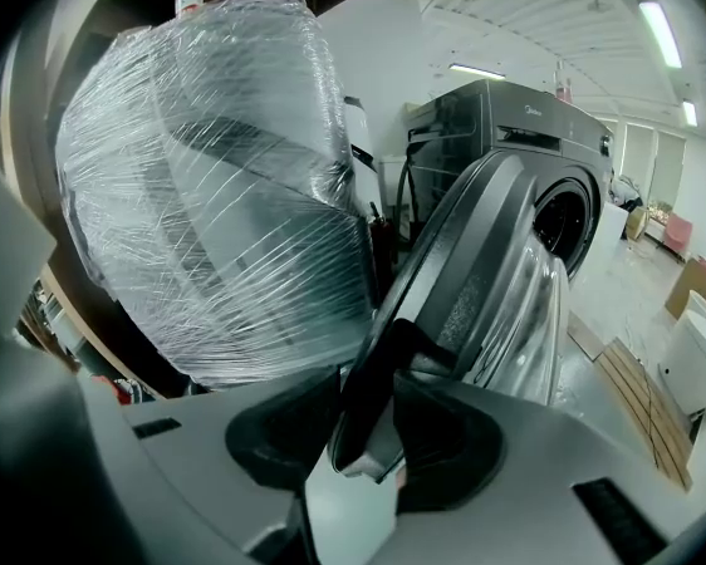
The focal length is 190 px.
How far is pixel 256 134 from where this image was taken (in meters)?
0.22

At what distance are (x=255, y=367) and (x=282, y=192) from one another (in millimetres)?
403

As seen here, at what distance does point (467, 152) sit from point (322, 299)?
444 mm

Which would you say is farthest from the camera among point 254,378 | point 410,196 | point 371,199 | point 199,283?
point 371,199

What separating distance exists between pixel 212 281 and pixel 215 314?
0.245 feet

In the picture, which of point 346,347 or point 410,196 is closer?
point 346,347

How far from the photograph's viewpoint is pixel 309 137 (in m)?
0.26

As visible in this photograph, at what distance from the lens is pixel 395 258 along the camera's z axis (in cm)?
94.9

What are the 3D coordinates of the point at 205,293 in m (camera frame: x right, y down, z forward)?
(-0.269, 0.021, 0.302)

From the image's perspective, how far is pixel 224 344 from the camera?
37.2 cm

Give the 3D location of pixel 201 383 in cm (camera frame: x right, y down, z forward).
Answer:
(-46.2, 30.6, 46.0)

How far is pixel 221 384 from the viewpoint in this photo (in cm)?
46.5

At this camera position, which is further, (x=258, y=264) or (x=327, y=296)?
(x=327, y=296)

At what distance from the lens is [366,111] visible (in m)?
1.18

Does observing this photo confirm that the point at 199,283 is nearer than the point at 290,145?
No

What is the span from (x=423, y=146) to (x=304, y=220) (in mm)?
511

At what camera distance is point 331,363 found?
1.576 feet

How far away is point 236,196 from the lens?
24.5 centimetres

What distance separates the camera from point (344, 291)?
392mm

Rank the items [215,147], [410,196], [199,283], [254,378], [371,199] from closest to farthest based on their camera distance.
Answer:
[215,147], [199,283], [254,378], [410,196], [371,199]

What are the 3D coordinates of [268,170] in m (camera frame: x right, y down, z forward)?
(-0.127, -0.164, 0.245)

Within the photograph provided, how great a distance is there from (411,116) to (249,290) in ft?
2.43

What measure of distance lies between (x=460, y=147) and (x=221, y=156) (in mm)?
467
